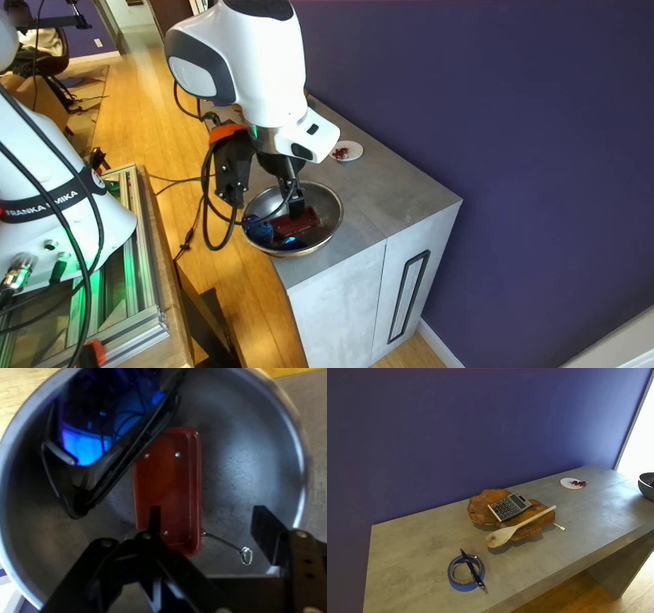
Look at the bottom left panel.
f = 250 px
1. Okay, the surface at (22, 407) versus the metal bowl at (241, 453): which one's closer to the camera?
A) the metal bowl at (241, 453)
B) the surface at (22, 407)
B
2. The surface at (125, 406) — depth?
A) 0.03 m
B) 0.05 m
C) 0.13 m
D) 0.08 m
C
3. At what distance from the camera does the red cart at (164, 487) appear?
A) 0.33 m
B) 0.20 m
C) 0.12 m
B
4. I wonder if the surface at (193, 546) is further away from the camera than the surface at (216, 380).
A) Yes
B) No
A
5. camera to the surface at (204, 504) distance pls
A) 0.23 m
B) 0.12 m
A
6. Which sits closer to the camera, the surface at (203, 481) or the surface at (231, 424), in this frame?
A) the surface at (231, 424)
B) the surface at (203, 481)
A
